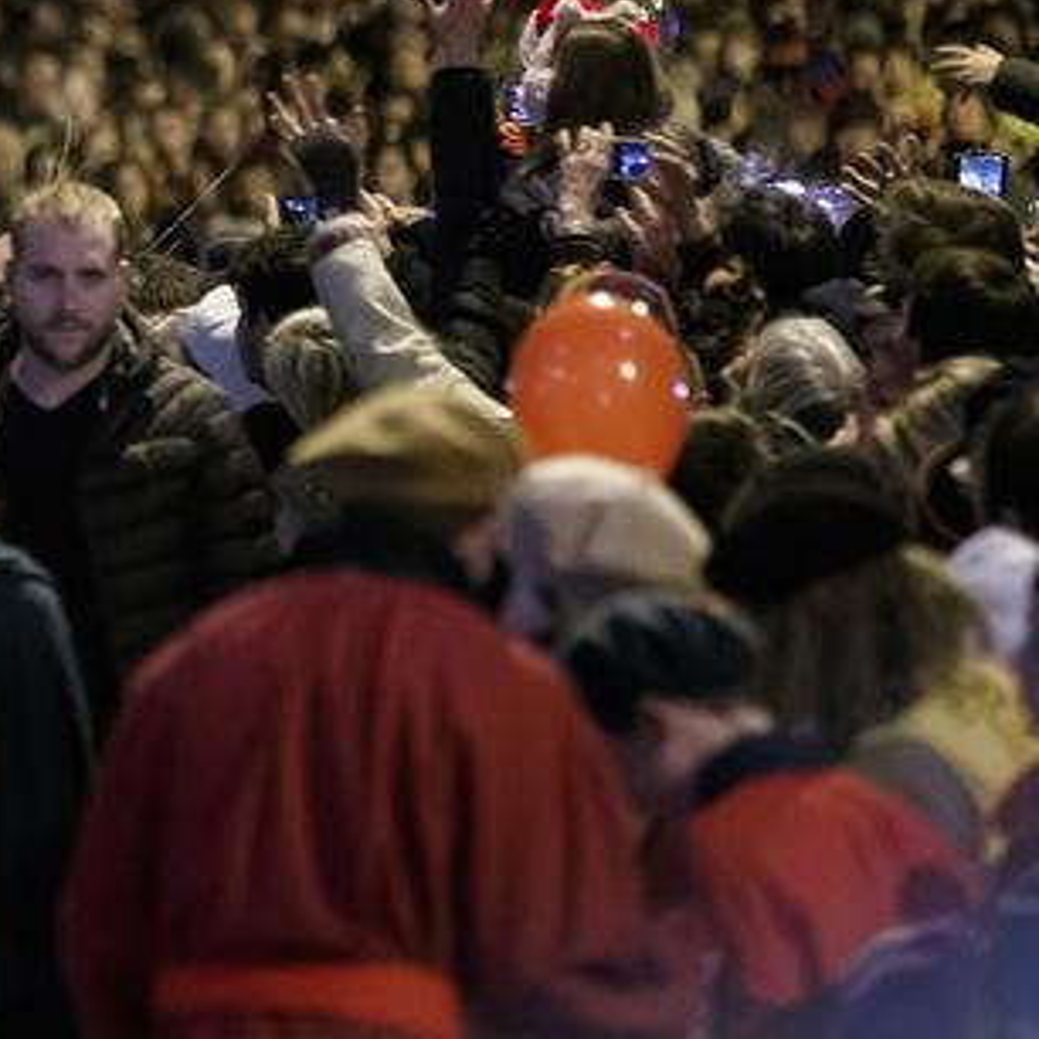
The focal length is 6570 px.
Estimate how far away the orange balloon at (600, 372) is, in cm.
1029.7
